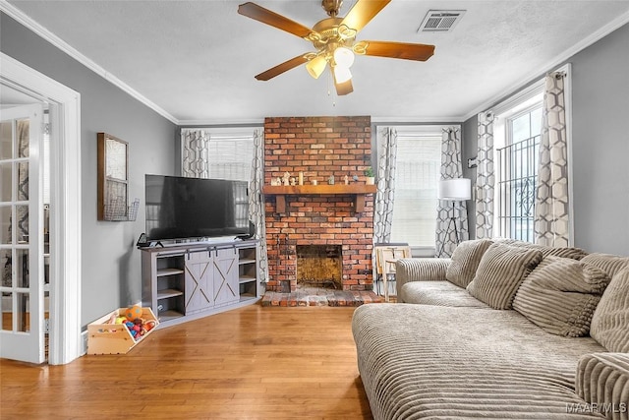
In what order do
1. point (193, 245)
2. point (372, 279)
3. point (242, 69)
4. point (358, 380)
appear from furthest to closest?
point (372, 279) → point (193, 245) → point (242, 69) → point (358, 380)

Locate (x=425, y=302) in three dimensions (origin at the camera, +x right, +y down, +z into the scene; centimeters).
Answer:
(88, 73, 245)

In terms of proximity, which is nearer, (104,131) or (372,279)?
(104,131)

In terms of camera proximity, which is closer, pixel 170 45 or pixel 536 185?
pixel 170 45

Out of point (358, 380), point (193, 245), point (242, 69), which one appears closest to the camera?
point (358, 380)

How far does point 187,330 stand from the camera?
3086 millimetres

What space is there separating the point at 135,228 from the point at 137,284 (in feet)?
2.07

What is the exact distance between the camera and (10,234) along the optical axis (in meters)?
2.43

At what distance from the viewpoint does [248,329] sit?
3.09 m

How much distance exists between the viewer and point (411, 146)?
4508 mm

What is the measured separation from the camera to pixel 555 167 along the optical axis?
258 cm

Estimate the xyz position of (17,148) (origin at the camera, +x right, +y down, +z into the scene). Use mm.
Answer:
(-2327, -485, 2416)

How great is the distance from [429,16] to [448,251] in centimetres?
312

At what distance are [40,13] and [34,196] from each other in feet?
4.18

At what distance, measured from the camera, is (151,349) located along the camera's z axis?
2.65 meters

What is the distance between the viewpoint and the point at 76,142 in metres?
2.50

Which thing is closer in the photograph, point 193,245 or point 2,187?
point 2,187

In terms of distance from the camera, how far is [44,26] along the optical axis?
2.14 metres

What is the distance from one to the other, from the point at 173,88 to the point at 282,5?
6.00ft

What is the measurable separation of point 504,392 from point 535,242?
7.57ft

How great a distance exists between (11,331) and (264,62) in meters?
2.97

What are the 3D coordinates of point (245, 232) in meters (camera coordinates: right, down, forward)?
(-0.92, 0.30, 4.10)

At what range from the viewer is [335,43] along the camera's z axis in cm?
182
